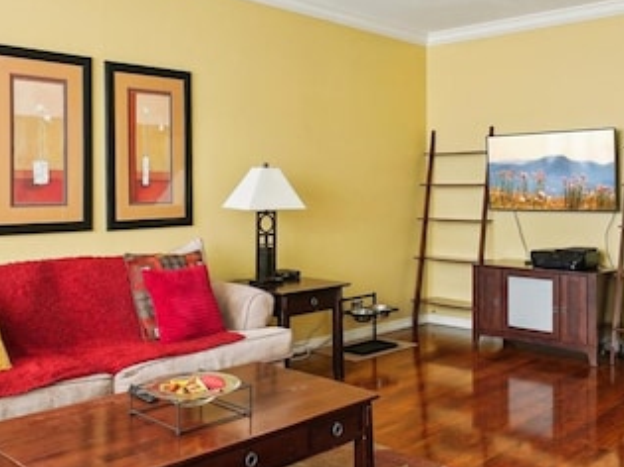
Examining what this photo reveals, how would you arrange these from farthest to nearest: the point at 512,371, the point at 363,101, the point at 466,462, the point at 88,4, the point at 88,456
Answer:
the point at 363,101 → the point at 512,371 → the point at 88,4 → the point at 466,462 → the point at 88,456

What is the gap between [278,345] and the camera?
12.7ft

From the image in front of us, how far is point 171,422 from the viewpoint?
2.41m

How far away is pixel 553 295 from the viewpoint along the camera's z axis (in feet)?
16.7

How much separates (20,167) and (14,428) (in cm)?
183

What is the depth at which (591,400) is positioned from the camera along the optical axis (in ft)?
13.6

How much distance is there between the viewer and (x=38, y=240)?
3.90 m

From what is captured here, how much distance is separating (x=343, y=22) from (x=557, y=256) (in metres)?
2.46

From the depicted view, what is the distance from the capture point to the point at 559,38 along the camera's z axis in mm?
5478

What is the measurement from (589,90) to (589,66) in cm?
19

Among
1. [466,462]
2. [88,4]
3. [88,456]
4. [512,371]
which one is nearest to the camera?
[88,456]

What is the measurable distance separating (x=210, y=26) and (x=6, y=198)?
175cm

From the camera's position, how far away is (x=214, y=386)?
257 cm

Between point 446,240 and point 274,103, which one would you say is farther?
point 446,240

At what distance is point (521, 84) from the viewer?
5.72 m

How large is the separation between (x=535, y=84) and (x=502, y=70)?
1.13 ft

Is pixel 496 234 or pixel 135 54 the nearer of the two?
pixel 135 54

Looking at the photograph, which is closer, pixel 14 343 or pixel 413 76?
pixel 14 343

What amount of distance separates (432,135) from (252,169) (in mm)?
2278

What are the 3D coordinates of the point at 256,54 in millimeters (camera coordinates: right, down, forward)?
(-388, -1271, 4909)

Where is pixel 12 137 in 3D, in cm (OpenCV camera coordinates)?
(-157, -51, 376)

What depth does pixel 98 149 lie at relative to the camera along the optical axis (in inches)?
162

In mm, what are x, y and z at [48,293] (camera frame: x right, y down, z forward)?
(-1323, 296, 3649)
